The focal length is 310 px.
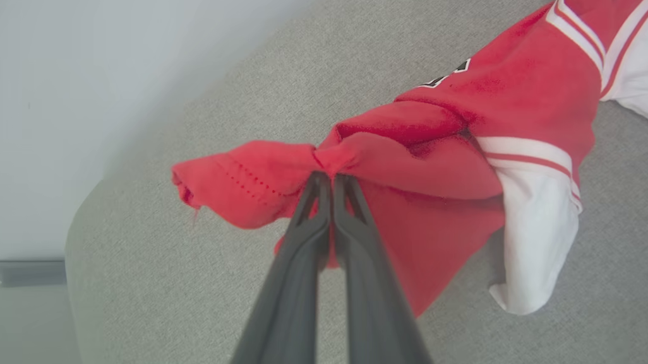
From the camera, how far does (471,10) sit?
0.889 feet

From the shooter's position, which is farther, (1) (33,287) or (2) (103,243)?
(1) (33,287)

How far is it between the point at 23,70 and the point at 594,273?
66.5cm

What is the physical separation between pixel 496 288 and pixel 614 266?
0.272ft

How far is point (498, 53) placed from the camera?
223 mm

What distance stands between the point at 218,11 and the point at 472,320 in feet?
1.703

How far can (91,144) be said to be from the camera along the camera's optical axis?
0.560 m

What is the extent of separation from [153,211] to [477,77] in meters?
0.362

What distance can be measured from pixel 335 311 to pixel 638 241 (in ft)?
0.755

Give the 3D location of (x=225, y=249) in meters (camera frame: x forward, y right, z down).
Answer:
(0.316, -0.096, 0.066)

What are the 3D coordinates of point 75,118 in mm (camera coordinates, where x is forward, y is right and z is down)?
(505, -400, -103)

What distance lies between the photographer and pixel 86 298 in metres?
0.387

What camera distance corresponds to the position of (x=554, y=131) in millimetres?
176

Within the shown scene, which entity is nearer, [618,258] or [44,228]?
[618,258]

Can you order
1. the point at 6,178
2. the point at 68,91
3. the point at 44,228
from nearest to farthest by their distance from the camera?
the point at 68,91 < the point at 6,178 < the point at 44,228

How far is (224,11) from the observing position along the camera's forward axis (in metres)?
0.475

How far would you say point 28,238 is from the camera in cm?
66.8

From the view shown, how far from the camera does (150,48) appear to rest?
46.9cm

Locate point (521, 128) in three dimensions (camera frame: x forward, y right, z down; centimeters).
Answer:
(17.9, 12.1, -3.3)

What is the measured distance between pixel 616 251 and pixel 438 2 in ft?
0.861

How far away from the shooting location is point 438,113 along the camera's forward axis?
20.4 centimetres

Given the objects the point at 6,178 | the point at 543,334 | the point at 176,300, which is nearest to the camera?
the point at 543,334

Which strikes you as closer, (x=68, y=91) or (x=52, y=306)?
(x=68, y=91)
